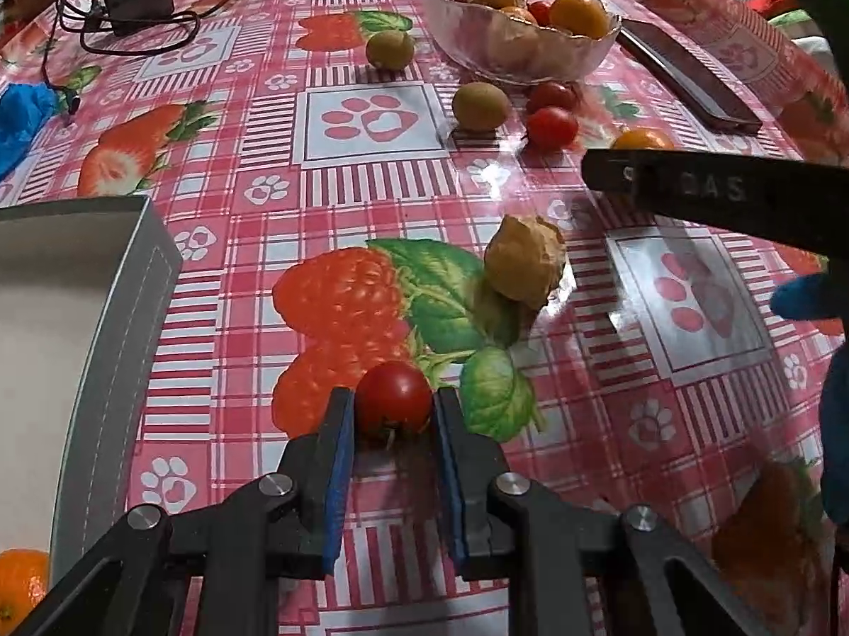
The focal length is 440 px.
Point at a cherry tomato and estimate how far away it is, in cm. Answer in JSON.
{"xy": [393, 399], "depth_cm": 10.7}
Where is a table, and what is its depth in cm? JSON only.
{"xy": [275, 150], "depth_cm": 19.1}
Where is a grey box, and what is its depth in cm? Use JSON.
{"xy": [119, 306], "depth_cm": 10.8}
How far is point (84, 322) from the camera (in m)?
0.135
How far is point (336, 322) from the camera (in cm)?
14.2
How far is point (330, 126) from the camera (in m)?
0.200
